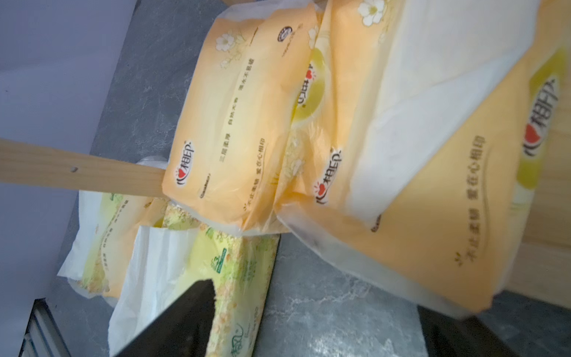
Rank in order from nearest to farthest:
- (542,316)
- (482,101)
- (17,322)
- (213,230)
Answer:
(482,101)
(542,316)
(213,230)
(17,322)

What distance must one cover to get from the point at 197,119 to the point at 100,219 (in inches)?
9.29

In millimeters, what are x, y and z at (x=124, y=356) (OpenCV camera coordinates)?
(-40, 41, 72)

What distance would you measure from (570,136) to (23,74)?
752 mm

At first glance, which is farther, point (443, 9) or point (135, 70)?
point (135, 70)

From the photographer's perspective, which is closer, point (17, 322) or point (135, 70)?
point (135, 70)

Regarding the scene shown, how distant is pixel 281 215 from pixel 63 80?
64.1 cm

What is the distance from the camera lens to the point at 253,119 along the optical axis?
151mm

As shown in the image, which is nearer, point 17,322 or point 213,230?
point 213,230

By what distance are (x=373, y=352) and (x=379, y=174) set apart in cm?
10.3

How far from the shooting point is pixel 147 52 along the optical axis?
1.467ft

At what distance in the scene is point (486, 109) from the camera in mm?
75

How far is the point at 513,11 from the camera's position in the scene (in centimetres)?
7.6

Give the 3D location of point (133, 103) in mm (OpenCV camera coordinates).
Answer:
(-253, -119, 442)

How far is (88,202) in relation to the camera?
349 mm

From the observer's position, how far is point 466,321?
0.230 feet

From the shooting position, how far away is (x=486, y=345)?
0.201 ft

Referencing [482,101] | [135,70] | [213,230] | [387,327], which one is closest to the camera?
[482,101]

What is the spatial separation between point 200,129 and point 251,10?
0.086 meters

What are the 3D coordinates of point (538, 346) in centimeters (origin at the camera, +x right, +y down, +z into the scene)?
(10.7, 6.6, 9.9)

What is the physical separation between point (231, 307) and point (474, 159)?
0.156 metres

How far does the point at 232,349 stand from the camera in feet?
0.569

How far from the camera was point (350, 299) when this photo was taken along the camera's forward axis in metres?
0.154
